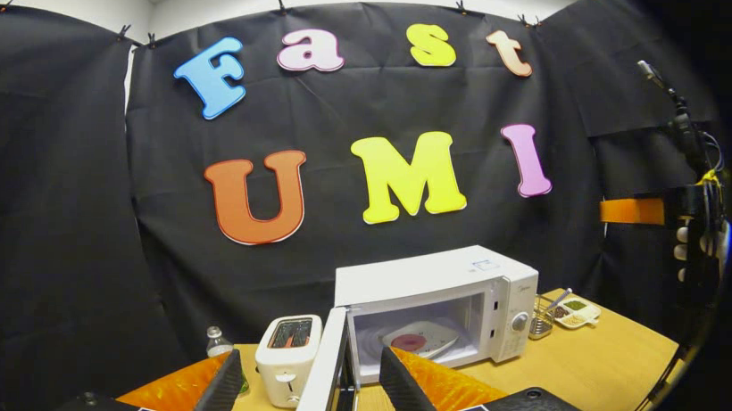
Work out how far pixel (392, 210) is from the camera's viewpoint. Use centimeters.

84.0 centimeters

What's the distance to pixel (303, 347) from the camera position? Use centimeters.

42.9 centimeters

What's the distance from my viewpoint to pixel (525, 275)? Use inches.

18.0 inches

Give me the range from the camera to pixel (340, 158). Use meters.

0.825 meters

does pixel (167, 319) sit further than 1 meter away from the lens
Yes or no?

No

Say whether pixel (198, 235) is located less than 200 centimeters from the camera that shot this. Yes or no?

Yes

